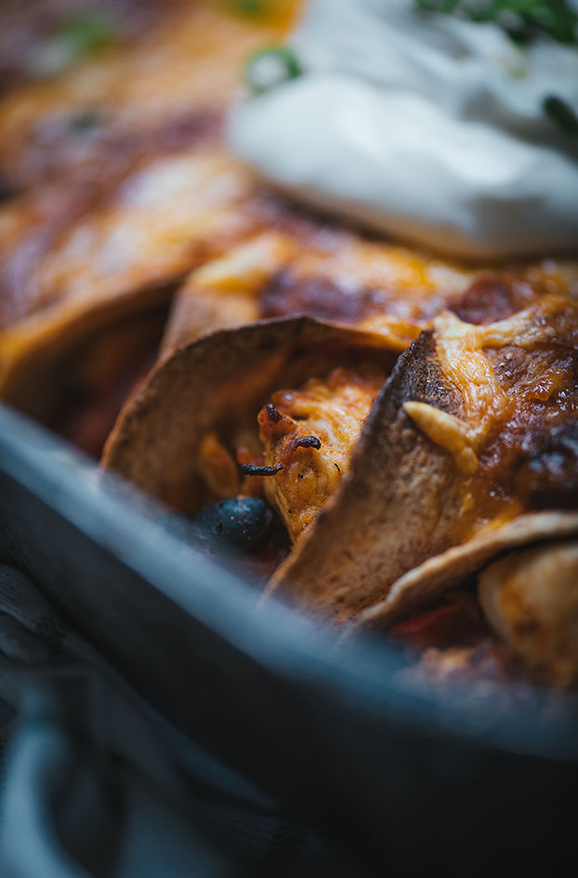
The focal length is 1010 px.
Width across the green onion slice at pixel x=270, y=68, please. 8 millimetres
Which is further off, the green onion slice at pixel x=270, y=68 or the baked tortilla at pixel x=222, y=399? The green onion slice
